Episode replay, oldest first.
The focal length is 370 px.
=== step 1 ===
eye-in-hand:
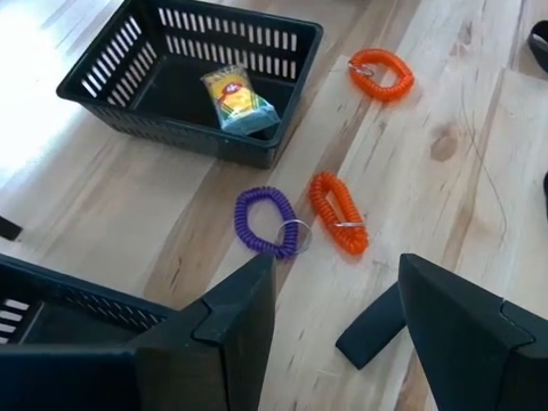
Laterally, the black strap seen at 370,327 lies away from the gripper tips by 3.0 cm to the right.
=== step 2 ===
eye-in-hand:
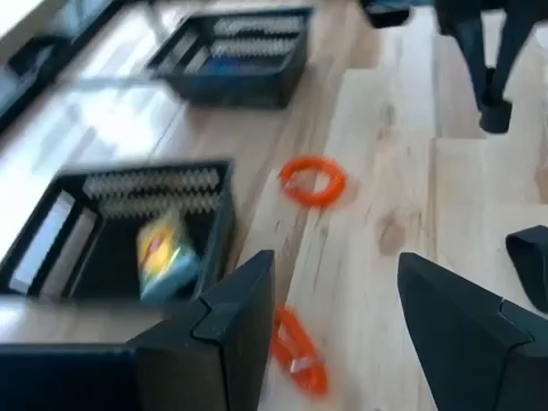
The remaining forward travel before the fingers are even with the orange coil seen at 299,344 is 8.4 cm.
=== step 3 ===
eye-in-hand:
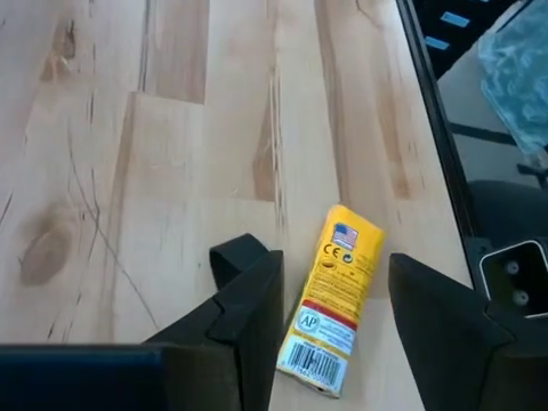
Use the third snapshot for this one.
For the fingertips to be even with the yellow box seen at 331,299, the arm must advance 6.6 cm.
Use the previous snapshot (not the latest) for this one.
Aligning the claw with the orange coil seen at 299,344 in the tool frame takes 1.1 cm to the left and 9.6 cm down.
